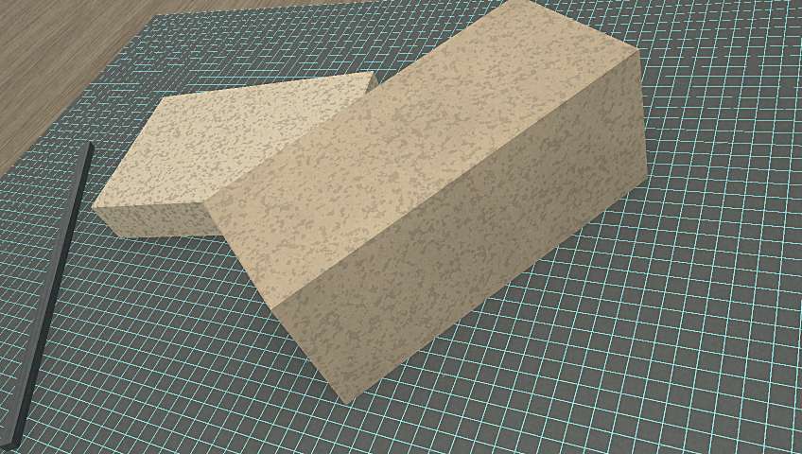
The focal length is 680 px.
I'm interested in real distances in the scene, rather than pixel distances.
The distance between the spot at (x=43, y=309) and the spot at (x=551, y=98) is 34.4 cm.
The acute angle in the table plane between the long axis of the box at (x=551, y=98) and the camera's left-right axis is 33 degrees.
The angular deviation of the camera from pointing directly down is 45 degrees.
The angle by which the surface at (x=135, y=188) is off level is 0 degrees.
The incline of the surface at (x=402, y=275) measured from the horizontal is 90 degrees.
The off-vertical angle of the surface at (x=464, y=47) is 90 degrees.
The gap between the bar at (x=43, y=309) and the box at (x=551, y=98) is 15.6 cm.
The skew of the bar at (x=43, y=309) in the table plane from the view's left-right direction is 80 degrees.
